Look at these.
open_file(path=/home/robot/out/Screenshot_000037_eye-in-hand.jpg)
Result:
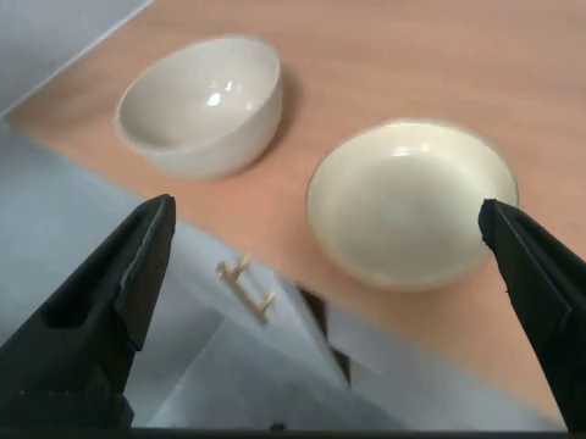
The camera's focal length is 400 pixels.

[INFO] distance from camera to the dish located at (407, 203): 0.291 m
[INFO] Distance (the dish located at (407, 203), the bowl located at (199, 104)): 0.231 m
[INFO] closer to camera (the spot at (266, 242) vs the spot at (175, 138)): The spot at (266, 242)
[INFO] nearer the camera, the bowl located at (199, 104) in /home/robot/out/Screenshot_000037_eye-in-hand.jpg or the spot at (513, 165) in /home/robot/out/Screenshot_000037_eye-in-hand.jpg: The spot at (513, 165) in /home/robot/out/Screenshot_000037_eye-in-hand.jpg
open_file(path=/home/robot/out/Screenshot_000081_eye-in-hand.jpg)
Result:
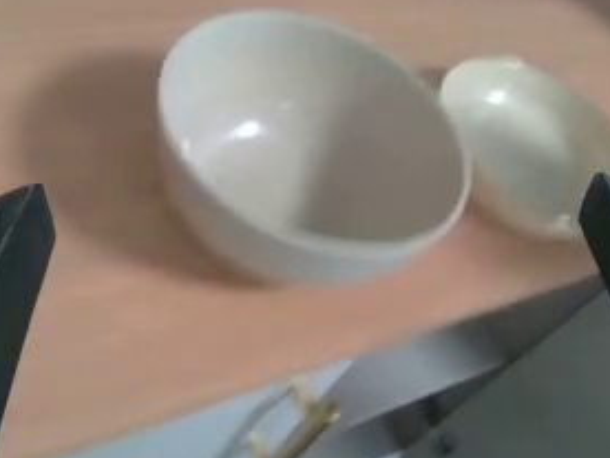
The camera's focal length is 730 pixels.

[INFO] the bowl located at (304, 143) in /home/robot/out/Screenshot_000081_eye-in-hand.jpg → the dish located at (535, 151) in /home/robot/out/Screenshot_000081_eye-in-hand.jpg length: 0.170 m
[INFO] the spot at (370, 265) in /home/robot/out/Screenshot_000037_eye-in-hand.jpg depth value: 0.263 m
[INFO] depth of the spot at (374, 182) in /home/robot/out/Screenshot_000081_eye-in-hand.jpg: 0.346 m
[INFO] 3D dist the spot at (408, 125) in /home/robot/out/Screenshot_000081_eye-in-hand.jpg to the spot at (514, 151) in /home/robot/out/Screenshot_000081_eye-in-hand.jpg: 0.123 m
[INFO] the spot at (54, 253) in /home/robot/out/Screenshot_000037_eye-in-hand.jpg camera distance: 0.657 m
